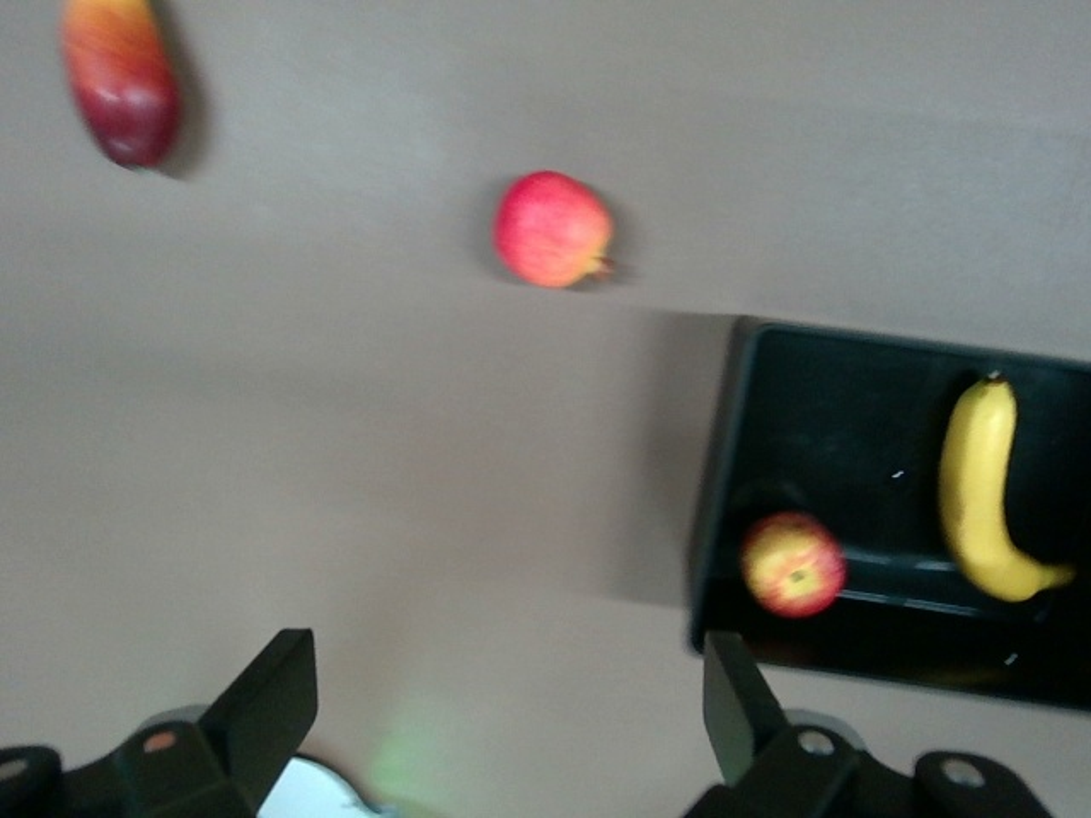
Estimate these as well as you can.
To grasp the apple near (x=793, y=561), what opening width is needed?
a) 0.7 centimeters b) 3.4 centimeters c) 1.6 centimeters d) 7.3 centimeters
d)

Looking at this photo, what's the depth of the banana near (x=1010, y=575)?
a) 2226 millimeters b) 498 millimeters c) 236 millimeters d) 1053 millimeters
b)

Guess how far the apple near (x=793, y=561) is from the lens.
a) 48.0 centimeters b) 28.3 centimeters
a)

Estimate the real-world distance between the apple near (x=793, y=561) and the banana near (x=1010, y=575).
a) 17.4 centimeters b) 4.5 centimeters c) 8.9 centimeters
a)

